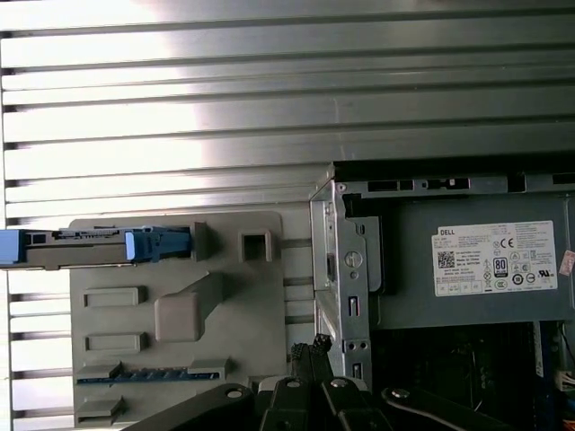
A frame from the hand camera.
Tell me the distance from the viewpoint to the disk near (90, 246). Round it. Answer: Approximately 21 centimeters.
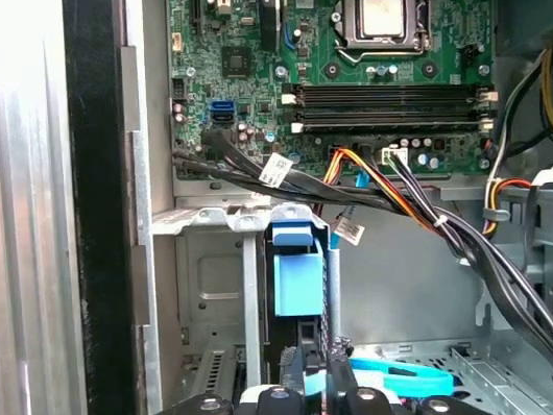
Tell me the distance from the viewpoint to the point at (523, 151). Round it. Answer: Approximately 32 centimeters.
